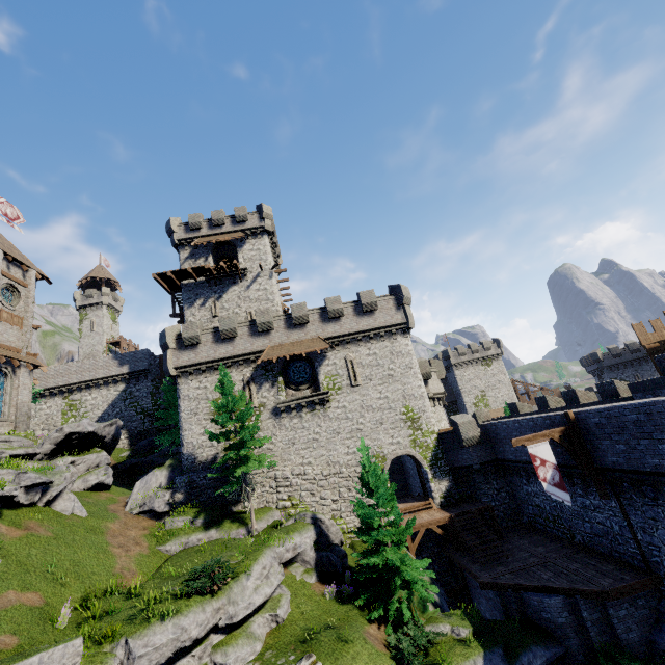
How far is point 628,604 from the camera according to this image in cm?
1402

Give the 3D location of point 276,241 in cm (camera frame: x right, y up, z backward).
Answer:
(-712, 1164, -4256)

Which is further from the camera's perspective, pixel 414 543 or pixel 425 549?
pixel 425 549

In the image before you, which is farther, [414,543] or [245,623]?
[414,543]

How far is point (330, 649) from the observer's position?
12.7m

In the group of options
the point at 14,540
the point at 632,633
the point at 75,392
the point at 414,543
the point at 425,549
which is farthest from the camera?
the point at 75,392

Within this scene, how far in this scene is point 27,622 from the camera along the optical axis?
37.7 feet

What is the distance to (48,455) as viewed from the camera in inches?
991

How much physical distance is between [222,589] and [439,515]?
564 inches

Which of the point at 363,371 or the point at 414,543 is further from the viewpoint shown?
the point at 363,371

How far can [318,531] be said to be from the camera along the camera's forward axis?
63.9 ft

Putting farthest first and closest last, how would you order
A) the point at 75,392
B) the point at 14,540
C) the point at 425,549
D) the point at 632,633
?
the point at 75,392 → the point at 425,549 → the point at 14,540 → the point at 632,633

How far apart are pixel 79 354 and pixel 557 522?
7572 cm

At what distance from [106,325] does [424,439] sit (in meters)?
66.2

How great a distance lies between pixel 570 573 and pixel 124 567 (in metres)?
21.8

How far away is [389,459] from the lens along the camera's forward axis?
2520 centimetres

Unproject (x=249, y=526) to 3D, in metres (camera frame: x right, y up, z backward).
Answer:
(-5.19, -12.17, -20.88)

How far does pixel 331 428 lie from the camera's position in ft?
85.0

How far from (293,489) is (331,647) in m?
11.4

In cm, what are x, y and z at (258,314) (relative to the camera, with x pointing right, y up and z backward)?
(-620, 152, -2777)

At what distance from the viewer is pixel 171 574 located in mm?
16219

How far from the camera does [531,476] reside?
21.4 metres

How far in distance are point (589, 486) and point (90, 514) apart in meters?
28.5
